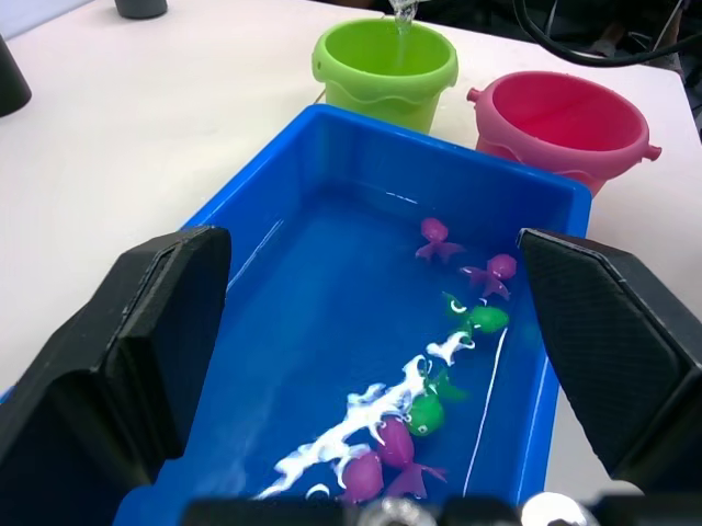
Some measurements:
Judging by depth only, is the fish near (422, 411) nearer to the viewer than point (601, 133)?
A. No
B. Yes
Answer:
B. Yes
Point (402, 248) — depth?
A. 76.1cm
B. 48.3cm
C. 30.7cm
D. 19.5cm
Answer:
C. 30.7cm
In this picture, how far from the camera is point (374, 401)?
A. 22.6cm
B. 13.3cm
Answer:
A. 22.6cm
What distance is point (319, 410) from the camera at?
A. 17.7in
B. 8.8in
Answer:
B. 8.8in
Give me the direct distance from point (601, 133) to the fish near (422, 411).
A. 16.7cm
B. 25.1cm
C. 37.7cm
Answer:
B. 25.1cm
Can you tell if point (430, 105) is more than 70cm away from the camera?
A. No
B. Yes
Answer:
A. No
